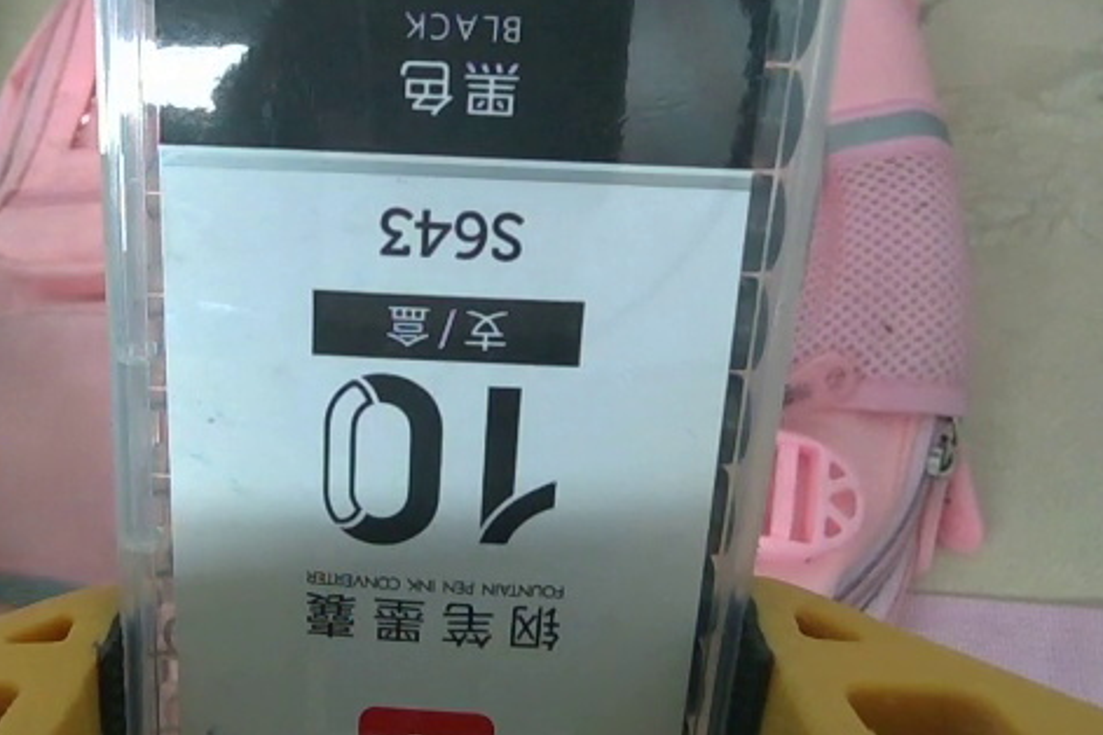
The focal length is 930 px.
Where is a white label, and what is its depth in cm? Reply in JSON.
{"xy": [446, 375], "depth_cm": 7.7}
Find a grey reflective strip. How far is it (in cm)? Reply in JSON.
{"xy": [3, 584], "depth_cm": 27.1}
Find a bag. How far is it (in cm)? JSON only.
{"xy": [874, 490], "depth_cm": 24.4}
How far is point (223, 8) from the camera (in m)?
0.072
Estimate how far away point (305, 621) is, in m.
0.082
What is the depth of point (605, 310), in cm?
7.6
